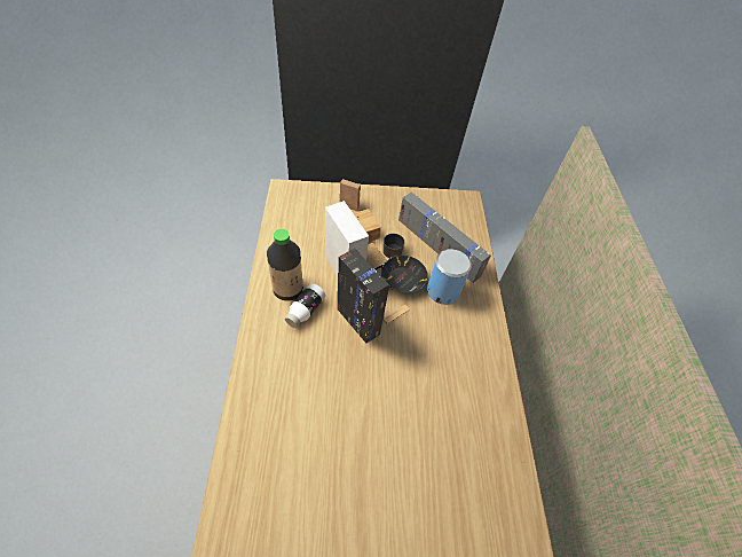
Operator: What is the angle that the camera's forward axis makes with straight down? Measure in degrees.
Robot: 37°
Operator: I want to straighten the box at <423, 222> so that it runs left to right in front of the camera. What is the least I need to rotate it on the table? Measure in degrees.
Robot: 49°
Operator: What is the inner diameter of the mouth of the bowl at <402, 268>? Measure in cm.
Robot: 10.2 cm
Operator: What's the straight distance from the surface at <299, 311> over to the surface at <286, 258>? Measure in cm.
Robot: 11.5 cm
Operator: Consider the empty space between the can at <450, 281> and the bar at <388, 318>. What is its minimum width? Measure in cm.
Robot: 5.8 cm
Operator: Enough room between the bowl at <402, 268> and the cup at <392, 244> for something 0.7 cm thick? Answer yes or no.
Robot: Yes
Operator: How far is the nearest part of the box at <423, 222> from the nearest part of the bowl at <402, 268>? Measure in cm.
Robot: 7.2 cm
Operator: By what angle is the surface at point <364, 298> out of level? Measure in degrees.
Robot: 90°
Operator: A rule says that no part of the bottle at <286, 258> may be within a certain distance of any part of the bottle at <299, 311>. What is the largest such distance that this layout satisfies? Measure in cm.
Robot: 1.1 cm
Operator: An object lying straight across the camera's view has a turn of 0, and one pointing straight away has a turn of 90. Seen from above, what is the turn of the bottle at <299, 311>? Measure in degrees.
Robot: 60°
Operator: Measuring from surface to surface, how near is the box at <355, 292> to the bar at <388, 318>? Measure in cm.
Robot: 2.8 cm
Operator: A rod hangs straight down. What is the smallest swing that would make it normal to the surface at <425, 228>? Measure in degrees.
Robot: 90°
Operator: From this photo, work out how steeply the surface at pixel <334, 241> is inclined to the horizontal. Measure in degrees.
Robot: 90°
